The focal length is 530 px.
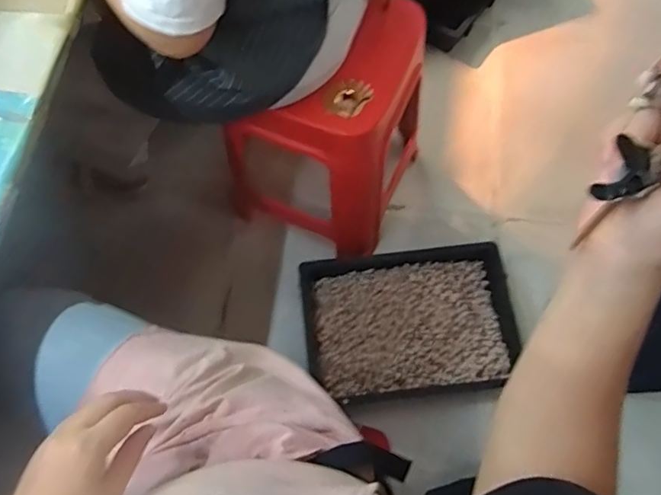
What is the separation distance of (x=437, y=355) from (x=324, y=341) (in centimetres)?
24.9

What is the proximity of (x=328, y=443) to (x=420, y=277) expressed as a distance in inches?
28.22

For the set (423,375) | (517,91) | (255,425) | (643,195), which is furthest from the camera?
(517,91)

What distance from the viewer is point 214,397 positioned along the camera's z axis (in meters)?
0.547

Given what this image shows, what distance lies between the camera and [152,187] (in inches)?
56.51

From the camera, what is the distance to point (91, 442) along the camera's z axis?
37.9 centimetres

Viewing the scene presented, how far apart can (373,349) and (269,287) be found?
281 millimetres

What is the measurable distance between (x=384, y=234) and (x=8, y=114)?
89.4cm

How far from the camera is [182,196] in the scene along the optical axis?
1.462 m

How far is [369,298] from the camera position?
1.199m

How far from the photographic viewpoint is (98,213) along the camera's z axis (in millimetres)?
1392

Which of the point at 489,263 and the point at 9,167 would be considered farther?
the point at 489,263

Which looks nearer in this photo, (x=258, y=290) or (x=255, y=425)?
(x=255, y=425)

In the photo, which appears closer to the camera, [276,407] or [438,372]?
[276,407]

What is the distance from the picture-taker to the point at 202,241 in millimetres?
1187

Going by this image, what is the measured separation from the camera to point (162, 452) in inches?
19.94

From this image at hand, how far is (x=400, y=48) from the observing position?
0.856 meters

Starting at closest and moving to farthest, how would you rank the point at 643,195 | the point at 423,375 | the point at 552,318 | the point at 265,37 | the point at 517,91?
the point at 643,195
the point at 552,318
the point at 265,37
the point at 423,375
the point at 517,91

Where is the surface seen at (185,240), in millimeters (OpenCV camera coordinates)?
(-321, -16, 1169)

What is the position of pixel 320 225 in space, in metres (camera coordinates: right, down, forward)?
(-0.021, -0.048, 1.119)

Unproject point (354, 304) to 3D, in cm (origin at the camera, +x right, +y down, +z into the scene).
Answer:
(5.4, 12.9, 120.2)

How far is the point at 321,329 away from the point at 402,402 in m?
0.240

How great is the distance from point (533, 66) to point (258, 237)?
0.857 metres
